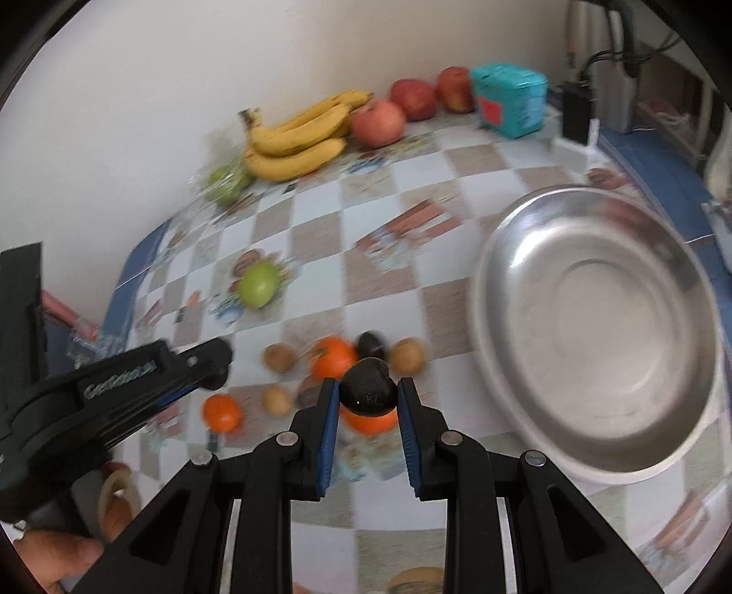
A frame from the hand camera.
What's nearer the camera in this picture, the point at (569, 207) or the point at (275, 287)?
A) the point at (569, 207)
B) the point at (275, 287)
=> A
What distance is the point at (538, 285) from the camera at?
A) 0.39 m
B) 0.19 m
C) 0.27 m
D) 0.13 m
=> B
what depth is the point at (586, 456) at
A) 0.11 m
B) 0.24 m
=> A
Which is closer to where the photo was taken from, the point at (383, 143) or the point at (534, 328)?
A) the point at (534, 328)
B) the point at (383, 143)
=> A
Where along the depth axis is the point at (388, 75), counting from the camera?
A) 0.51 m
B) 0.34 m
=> B
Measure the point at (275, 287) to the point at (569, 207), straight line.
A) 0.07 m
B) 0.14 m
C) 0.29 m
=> C
